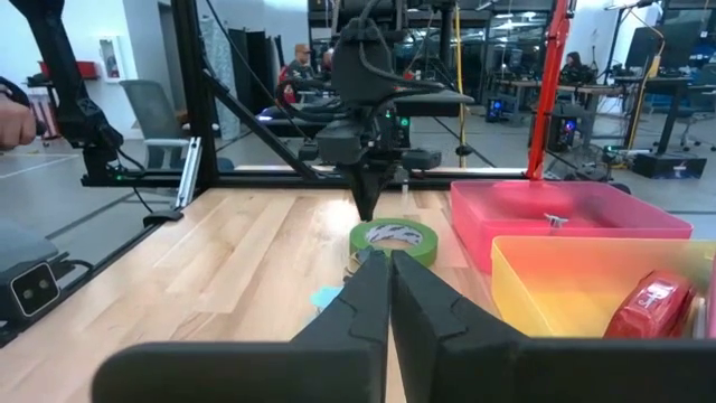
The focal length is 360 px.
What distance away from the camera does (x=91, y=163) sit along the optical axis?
29.91 inches

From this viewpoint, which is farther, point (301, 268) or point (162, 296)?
point (301, 268)

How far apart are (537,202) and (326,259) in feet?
1.25

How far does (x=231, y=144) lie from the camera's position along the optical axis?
3.49 m

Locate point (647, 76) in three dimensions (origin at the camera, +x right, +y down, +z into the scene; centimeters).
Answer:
(273.1, -118.5, 334.8)

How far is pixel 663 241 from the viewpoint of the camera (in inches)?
15.29

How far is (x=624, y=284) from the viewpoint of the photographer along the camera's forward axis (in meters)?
0.41

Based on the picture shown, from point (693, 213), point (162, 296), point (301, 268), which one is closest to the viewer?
point (162, 296)

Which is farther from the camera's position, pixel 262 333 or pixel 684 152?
pixel 684 152

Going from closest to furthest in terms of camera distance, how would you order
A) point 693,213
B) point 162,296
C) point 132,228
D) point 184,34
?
point 162,296, point 132,228, point 184,34, point 693,213

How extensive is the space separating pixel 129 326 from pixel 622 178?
421.8cm

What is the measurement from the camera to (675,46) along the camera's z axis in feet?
11.08

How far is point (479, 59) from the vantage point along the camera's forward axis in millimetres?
5212

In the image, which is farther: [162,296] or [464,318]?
[162,296]

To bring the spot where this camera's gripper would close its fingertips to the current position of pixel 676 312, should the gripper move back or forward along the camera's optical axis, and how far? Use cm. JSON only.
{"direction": "forward", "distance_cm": 19.3}

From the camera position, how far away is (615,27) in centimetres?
420.8

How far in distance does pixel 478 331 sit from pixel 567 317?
38.3 cm

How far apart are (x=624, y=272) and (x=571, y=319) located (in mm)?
97

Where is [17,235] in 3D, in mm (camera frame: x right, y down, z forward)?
(-395, 37, 419)

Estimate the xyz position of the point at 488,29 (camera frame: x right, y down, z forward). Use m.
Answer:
(1.869, -2.438, 5.044)

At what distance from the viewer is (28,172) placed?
11.335ft

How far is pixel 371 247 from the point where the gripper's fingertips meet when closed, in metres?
0.34

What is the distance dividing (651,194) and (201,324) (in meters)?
3.85

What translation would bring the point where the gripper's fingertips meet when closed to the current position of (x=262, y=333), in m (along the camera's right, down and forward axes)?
(-0.101, 0.108, 0.244)

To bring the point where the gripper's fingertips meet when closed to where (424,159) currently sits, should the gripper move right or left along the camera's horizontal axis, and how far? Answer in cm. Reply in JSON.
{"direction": "right", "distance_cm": 6.8}

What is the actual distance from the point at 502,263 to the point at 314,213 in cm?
35.6

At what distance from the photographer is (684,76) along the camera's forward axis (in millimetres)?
3337
